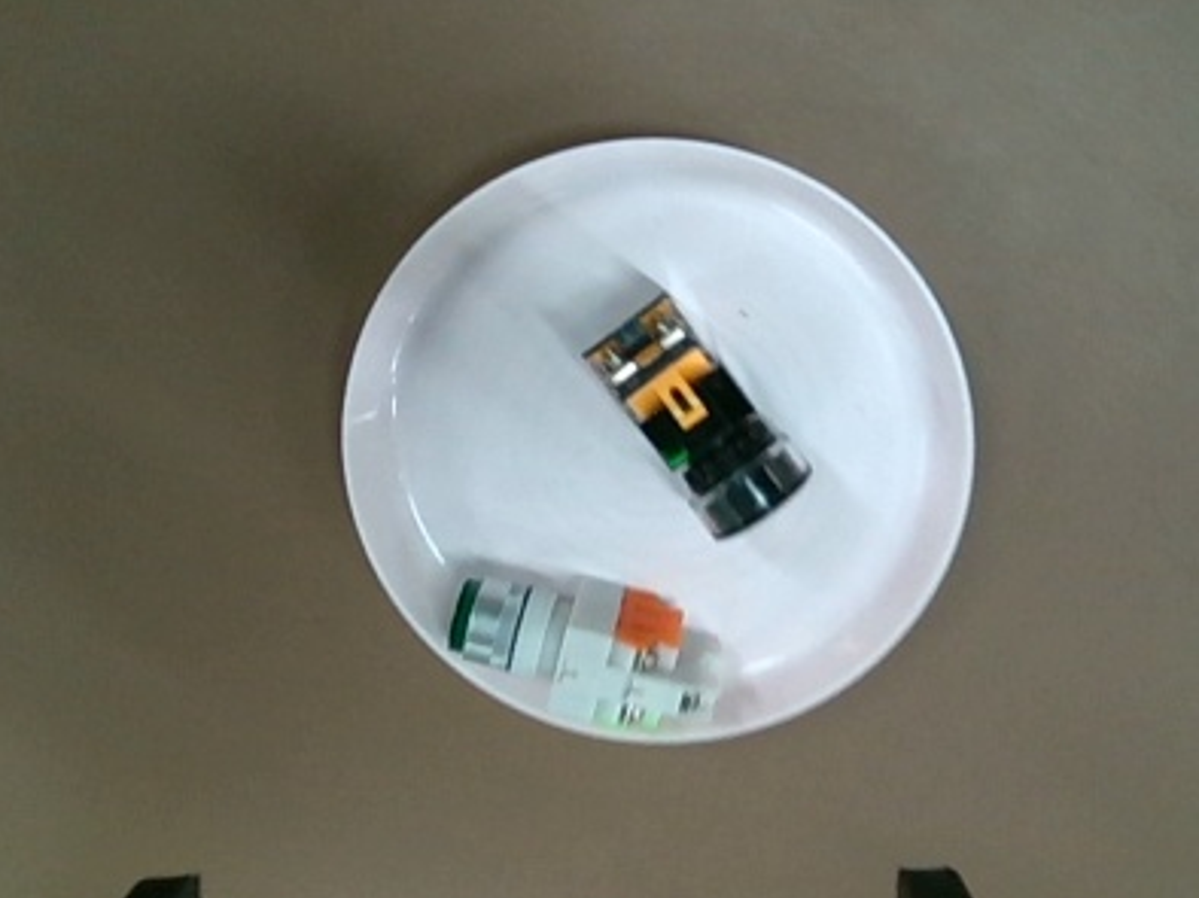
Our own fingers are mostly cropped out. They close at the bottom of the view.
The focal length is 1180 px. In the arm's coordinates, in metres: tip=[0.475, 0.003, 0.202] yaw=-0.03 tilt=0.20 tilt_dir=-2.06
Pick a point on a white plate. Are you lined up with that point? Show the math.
White plate: pixel (488, 452)
Spot straight below the gripper: (645, 463)
Offset right in the image: about -0.048 m
Offset up in the image: about 0.004 m
Image right, in the arm's axes = (cos(yaw), sin(yaw)) = (cos(-0.03), sin(-0.03)) = (1.000, -0.030)
Image up, in the arm's axes = (-sin(yaw), cos(yaw)) = (0.030, 1.000)
Move = offset right * image right + offset up * image up = -0.048 * (1.000, -0.030) + 0.004 * (0.030, 1.000) = (-0.048, 0.005) m
Target = tip + move = (0.475, 0.003) + (-0.048, 0.005) = (0.427, 0.008) m
Length of the move = sqrt((-0.048)^2 + 0.005^2) = 0.048 m
Lined up (within 0.02 m)? 0.048 >= 0.02, so no
